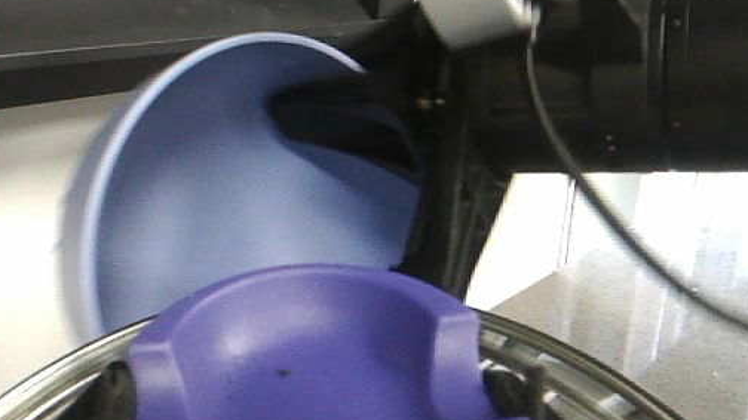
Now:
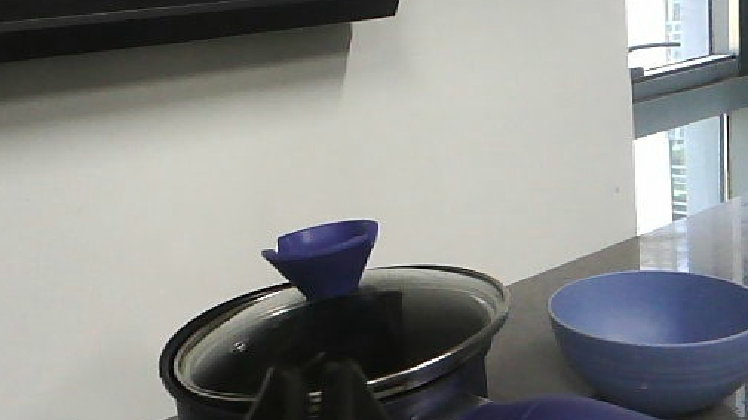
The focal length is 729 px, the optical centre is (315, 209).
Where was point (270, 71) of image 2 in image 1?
hidden
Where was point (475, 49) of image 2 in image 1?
hidden
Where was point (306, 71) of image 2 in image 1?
hidden
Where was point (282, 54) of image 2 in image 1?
hidden
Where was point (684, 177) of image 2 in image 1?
hidden
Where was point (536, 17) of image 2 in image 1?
hidden
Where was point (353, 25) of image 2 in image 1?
hidden
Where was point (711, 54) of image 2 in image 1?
hidden
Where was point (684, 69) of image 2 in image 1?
hidden
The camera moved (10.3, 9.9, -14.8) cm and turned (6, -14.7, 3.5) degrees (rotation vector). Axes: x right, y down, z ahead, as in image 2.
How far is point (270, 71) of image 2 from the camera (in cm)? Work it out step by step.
Match in image 1: hidden, so can't triangulate
Depth by eye ≈ 61.8 cm
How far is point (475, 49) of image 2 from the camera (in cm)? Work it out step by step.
Match in image 1: hidden, so can't triangulate
Depth by eye ≈ 72.6 cm
